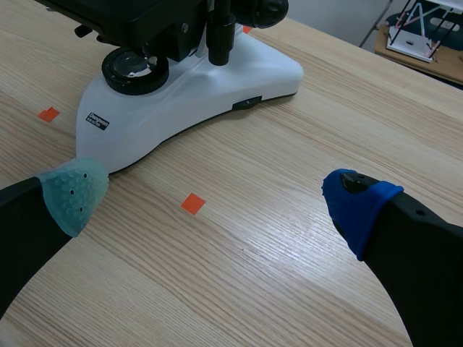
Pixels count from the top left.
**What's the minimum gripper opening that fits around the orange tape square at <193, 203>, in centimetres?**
1.9 cm.

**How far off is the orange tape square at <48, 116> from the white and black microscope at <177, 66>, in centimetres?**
17.7 cm.

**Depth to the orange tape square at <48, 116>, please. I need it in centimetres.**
34.1 cm.

